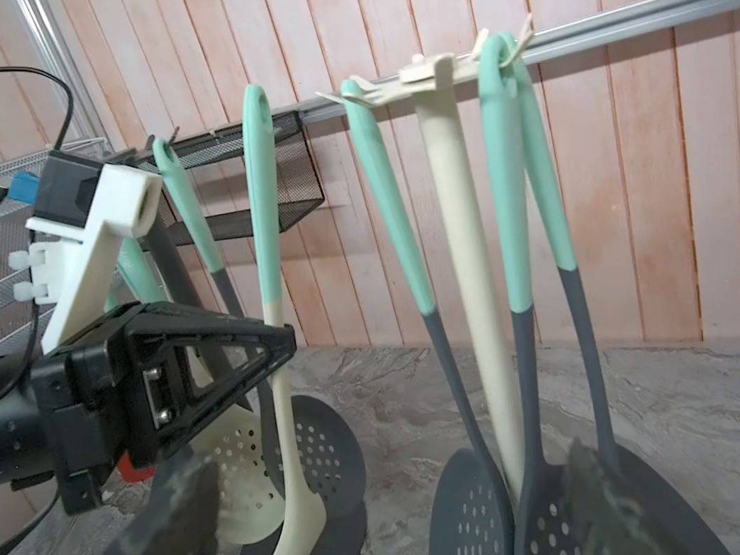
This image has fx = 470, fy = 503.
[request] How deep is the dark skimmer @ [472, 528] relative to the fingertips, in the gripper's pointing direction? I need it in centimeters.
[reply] 12.7
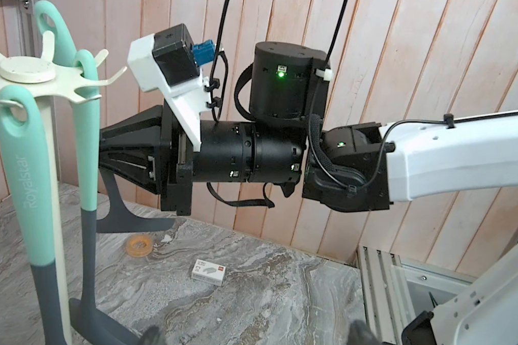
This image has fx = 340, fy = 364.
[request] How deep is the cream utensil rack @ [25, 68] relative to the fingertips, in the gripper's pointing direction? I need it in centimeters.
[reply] 12.4
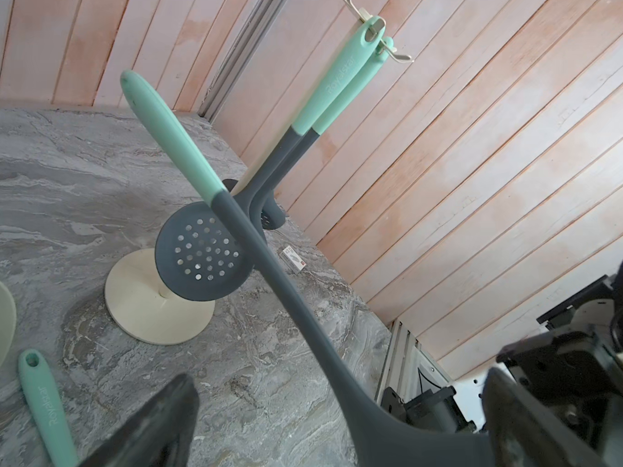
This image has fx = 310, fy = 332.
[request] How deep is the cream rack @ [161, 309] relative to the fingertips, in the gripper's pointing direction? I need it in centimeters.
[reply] 24.1
